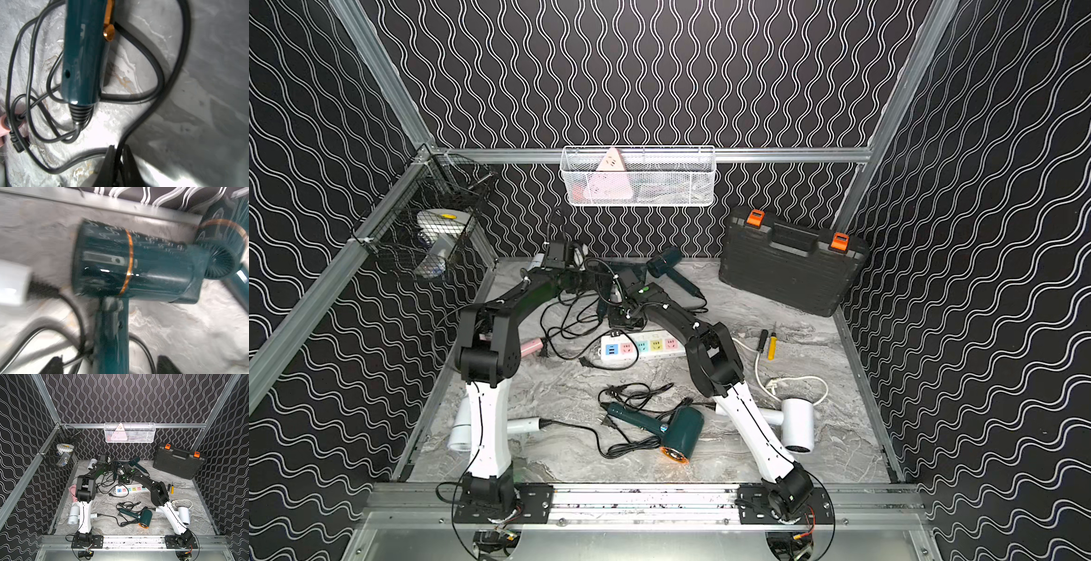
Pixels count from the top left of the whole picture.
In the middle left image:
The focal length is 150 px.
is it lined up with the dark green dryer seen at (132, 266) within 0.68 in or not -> Nope.
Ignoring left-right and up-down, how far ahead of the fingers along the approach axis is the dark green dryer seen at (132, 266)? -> 6.7 cm.
